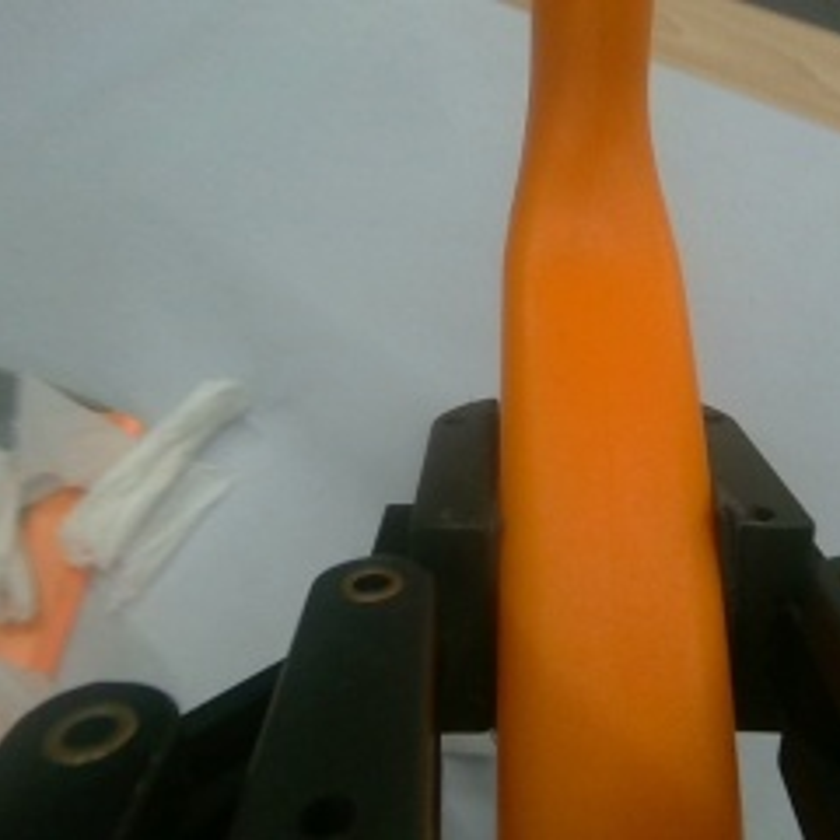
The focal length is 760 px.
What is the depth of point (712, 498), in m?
0.082
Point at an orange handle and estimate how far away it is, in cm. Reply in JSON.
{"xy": [617, 694], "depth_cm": 7.1}
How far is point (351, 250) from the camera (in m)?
0.239
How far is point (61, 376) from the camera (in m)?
0.212
